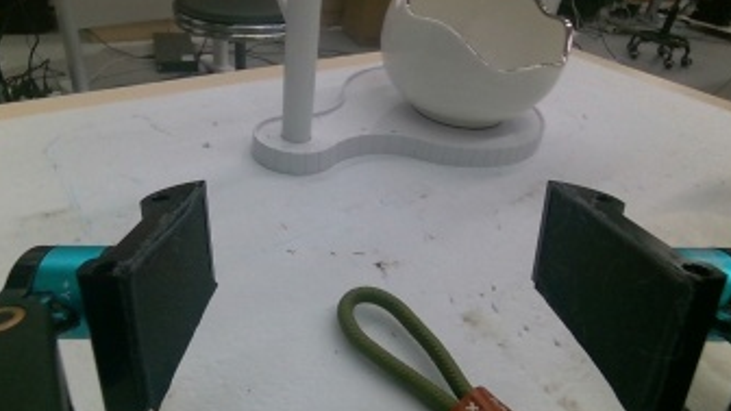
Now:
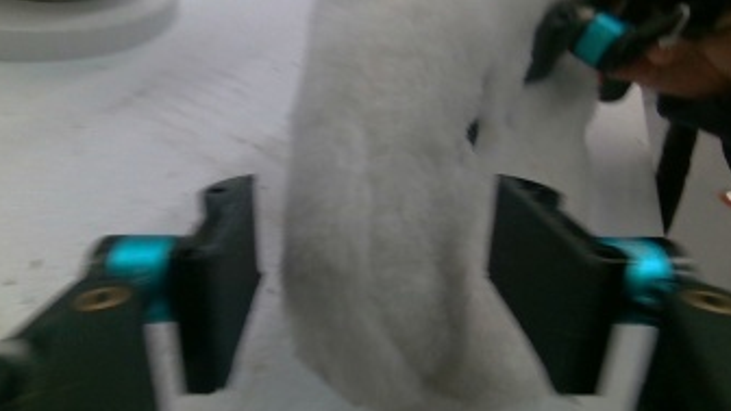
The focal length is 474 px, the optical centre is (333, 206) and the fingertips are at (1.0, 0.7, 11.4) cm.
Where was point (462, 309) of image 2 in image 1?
out of view
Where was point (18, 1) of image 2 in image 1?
[447, 127]
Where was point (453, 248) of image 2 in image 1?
out of view
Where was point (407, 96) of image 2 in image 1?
out of view
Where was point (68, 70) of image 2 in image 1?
[479, 174]
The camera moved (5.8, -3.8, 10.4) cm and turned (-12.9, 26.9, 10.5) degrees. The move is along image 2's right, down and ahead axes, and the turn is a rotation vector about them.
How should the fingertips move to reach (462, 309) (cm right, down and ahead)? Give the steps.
In image 1: out of view, so can't triangulate
Estimated depth ≈ 12.0 cm
Right of the camera = (x - centre x) · depth / focal length = (462 - 333) · 12.0 / 474 = 3.3 cm
Down from the camera = (y - centre y) · depth / focal length = (309 - 206) · 12.0 / 474 = 2.6 cm
From the fingertips = (right, down, depth) - fingertips = (3.3, 2.6, 12.0) - (1.0, 0.7, 11.4) = (2.3, 1.9, 0.6) cm
Between the fingers? no
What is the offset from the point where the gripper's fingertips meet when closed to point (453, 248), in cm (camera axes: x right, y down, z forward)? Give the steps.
In image 1: out of view, so can't triangulate
Estimated depth ≈ 11.2 cm
Right of the camera = (x - centre x) · depth / focal length = (453 - 333) · 11.2 / 474 = 2.8 cm
Down from the camera = (y - centre y) · depth / focal length = (248 - 206) · 11.2 / 474 = 1.0 cm
From the fingertips = (right, down, depth) - fingertips = (2.8, 1.0, 11.2) - (1.0, 0.7, 11.4) = (1.8, 0.3, -0.2) cm
Between the fingers? yes
